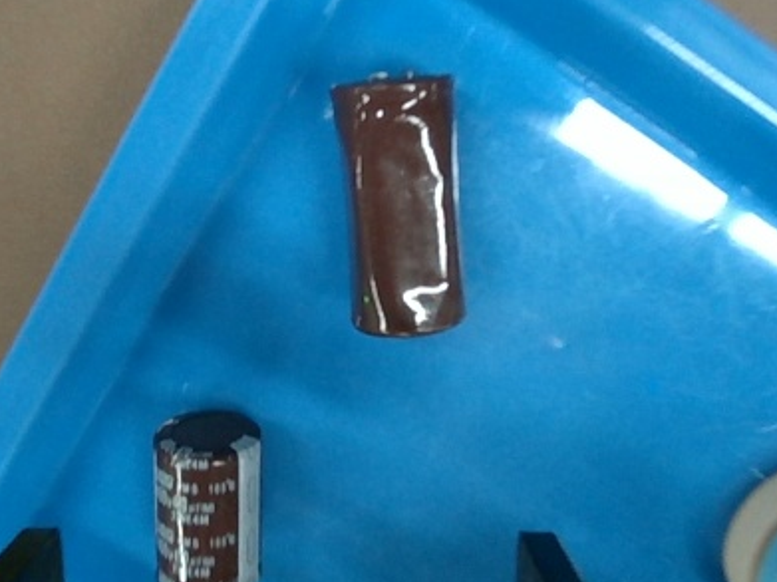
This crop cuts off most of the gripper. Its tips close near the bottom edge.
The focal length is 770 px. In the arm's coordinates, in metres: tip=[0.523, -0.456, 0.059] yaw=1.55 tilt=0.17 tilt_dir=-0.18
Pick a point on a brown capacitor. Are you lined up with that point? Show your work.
Brown capacitor: pixel (402, 205)
Where the gripper would land: (309, 438)
Error right in the picture ≈ 0.025 m
Error up in the picture ≈ 0.074 m
Picture right, in the arm's axes = (cos(yaw), sin(yaw)) = (cos(1.55), sin(1.55)) = (0.021, 1.000)
Picture up, in the arm's axes = (-sin(yaw), cos(yaw)) = (-1.000, 0.021)
Move = error right × picture right + error up × picture up = 0.025 × (0.021, 1.000) + 0.074 × (-1.000, 0.021) = (-0.073, 0.027) m
Goal = tip + move = (0.523, -0.456) + (-0.073, 0.027) = (0.450, -0.429) m
Length of the move = √((-0.073)² + 0.027²) = 0.078 m
Lined up (within 0.02 m)? 0.078 ≥ 0.02, so no
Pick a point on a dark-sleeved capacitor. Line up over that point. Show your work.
Dark-sleeved capacitor: pixel (207, 505)
Where the gripper would land: (309, 438)
Error right in the picture ≈ -0.025 m
Error up in the picture ≈ -0.006 m
Picture right, in the arm's axes = (cos(yaw), sin(yaw)) = (cos(1.55), sin(1.55)) = (0.021, 1.000)
Picture up, in the arm's axes = (-sin(yaw), cos(yaw)) = (-1.000, 0.021)
Move = error right × picture right + error up × picture up = -0.025 × (0.021, 1.000) + (-0.006) × (-1.000, 0.021) = (0.005, -0.025) m
Goal = tip + move = (0.523, -0.456) + (0.005, -0.025) = (0.528, -0.481) m
Length of the move = √(0.005² + (-0.025)²) = 0.025 m
Lined up before moving (within 0.02 m)? 0.025 ≥ 0.02, so no
